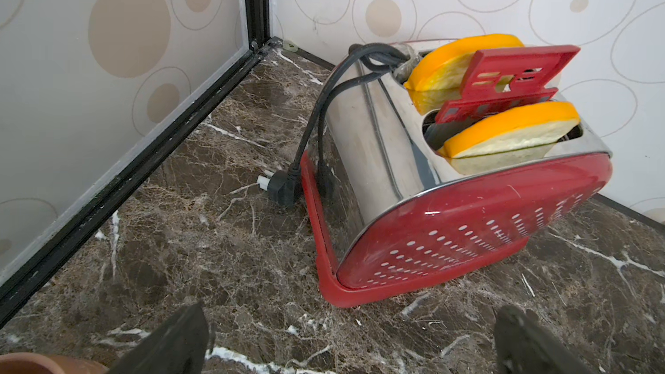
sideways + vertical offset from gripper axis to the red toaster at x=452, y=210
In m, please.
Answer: The in-plane displacement from the gripper axis to the red toaster at x=452, y=210 amounts to 0.069 m right and 0.029 m down.
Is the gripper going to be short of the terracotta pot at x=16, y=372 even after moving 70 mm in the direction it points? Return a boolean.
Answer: False
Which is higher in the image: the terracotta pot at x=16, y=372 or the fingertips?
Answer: In the image, the fingertips appear higher than the terracotta pot at x=16, y=372.
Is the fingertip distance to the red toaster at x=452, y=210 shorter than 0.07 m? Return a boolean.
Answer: False
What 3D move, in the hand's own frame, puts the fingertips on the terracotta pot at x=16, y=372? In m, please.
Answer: Using the gripper's own axes, the move from the fingertips to the terracotta pot at x=16, y=372 is 0.200 m left, 0.103 m down and 0.042 m forward.
